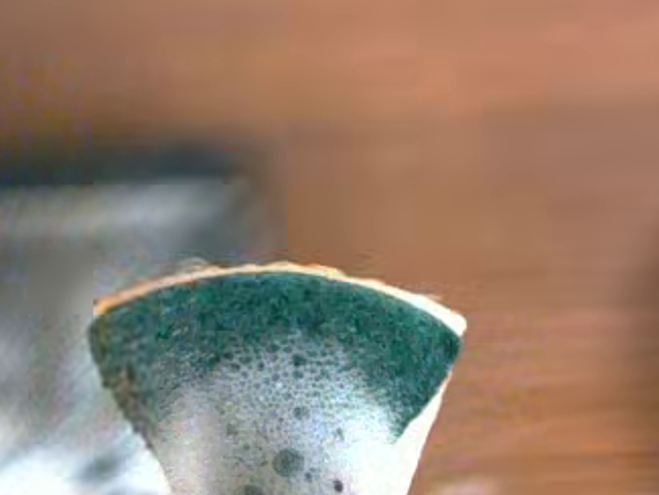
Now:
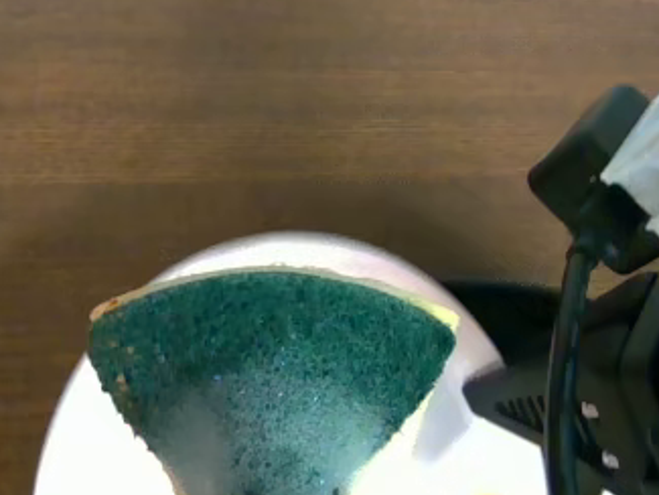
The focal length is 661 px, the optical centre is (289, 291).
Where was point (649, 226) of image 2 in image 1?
moved
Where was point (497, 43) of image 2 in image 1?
out of view
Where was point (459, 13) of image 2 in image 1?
out of view
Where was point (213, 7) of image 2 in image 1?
out of view
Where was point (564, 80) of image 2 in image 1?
out of view
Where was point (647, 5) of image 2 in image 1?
out of view
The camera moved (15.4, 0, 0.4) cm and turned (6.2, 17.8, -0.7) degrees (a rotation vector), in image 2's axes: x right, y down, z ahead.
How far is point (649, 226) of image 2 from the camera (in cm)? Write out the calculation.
In image 1: it moved, so can't triangulate
Depth ≈ 16.2 cm
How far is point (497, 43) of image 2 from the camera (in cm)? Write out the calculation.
In image 1: out of view, so can't triangulate
Depth ≈ 35.3 cm
